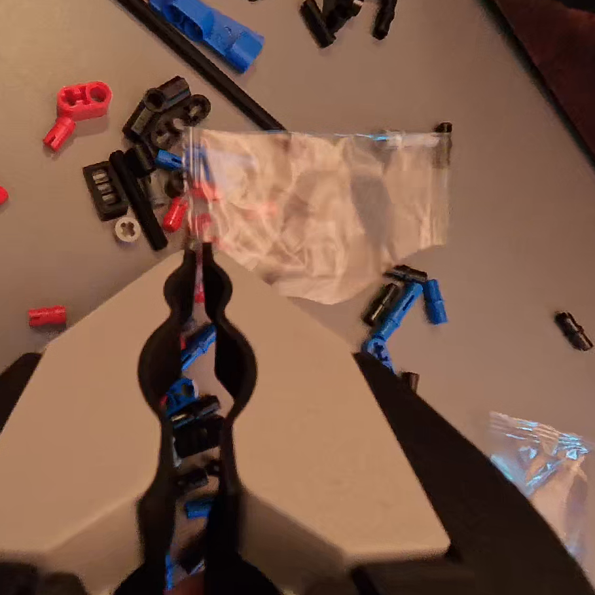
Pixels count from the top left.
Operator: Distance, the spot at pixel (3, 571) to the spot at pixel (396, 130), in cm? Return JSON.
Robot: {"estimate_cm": 18.1}
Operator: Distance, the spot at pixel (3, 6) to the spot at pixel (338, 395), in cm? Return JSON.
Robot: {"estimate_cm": 14.5}
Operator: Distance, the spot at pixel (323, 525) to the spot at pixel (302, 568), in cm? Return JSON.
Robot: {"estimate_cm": 0.7}
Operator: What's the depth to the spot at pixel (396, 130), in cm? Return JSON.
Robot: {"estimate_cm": 19.8}
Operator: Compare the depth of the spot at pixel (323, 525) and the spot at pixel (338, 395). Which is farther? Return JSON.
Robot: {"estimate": "spot at pixel (338, 395)"}
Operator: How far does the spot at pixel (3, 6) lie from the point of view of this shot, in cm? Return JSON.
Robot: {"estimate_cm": 13.9}
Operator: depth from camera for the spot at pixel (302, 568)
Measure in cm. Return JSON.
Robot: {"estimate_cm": 6.9}
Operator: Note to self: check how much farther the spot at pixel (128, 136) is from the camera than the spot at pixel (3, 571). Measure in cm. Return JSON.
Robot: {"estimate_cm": 9.5}
